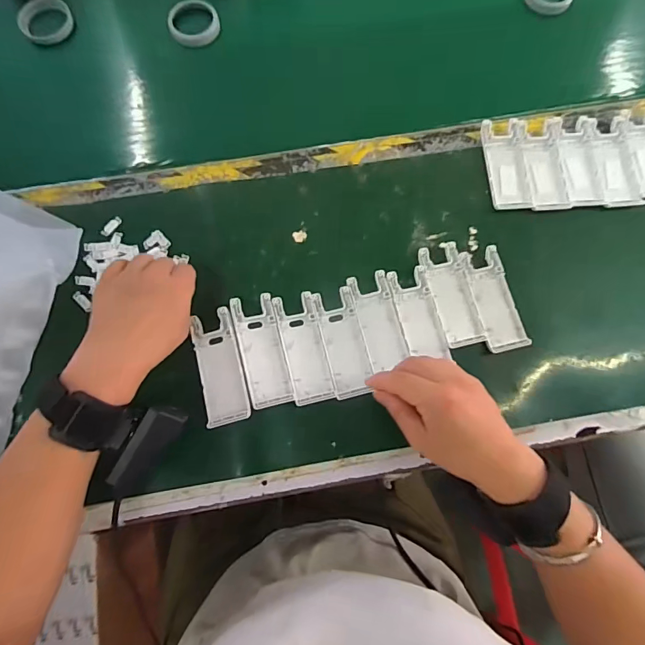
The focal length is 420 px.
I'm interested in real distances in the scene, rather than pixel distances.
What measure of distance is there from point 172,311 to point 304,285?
13.3cm

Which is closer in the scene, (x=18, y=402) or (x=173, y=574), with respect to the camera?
(x=18, y=402)

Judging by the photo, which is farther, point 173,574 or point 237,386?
point 173,574

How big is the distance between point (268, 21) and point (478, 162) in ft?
2.693

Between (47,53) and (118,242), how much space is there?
1.115ft

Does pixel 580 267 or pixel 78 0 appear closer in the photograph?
pixel 580 267

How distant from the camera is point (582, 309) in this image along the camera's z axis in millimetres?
432

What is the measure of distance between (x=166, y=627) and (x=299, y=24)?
1.238m

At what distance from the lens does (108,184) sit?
458mm

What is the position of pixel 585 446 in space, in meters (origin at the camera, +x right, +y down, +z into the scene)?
(0.381, 0.180, 0.609)

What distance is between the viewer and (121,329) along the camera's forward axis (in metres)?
0.320

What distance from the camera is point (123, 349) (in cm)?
31.4

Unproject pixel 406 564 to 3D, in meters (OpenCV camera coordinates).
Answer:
(0.086, 0.245, 0.426)

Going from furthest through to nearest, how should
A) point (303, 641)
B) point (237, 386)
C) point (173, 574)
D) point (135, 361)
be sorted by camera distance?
1. point (173, 574)
2. point (237, 386)
3. point (135, 361)
4. point (303, 641)

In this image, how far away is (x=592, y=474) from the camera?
1.957 ft

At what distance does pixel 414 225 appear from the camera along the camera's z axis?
0.444 m

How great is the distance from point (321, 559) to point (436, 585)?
0.406 ft

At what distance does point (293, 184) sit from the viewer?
452 millimetres

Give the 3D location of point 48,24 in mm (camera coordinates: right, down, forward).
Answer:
(-339, -369, 522)

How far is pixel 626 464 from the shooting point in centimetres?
58.5

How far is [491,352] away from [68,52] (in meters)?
0.686

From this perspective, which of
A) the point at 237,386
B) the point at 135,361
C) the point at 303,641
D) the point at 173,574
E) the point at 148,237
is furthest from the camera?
the point at 173,574

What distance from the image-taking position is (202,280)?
1.366 feet
